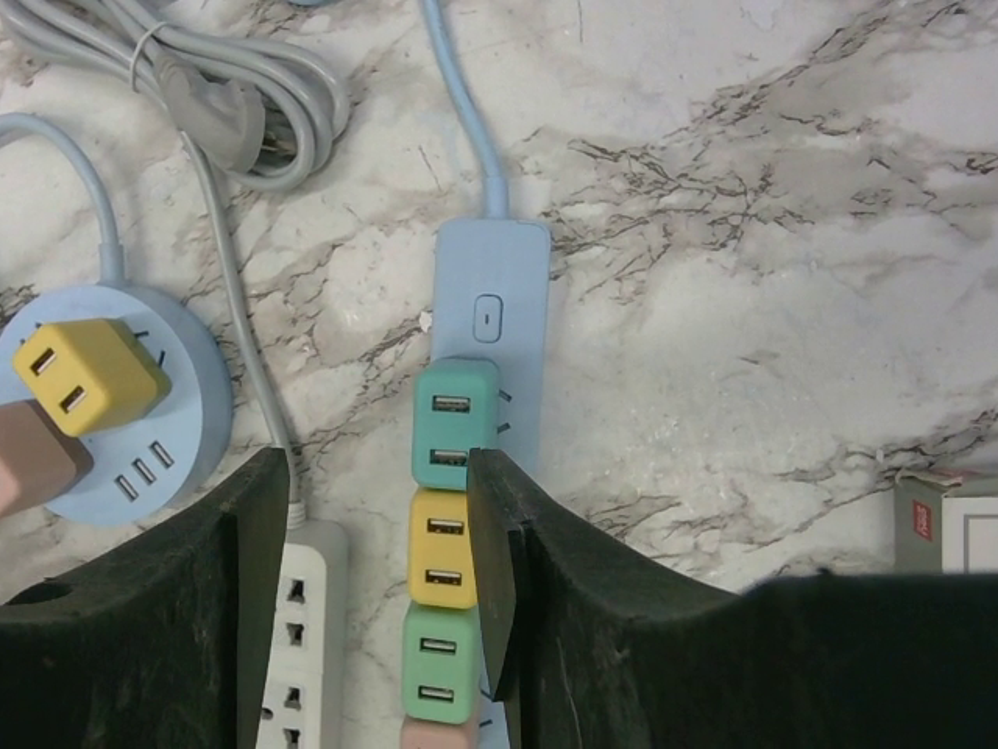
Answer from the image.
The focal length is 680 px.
If the white power strip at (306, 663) were dragged vertically to the bottom of the photo, would the bottom-right quarter contain it? No.
Putting the teal adapter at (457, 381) and the white power strip in a lunchbox without changing their sideways order in the image, on which side does the white power strip end up: right or left? Left.
After rotating the image a quarter turn to the left, would the plug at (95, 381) sit above or below the teal adapter? Below.
Which direction in the picture, left or right, would the plug travel if it were pushed directly toward the gripper? Right.
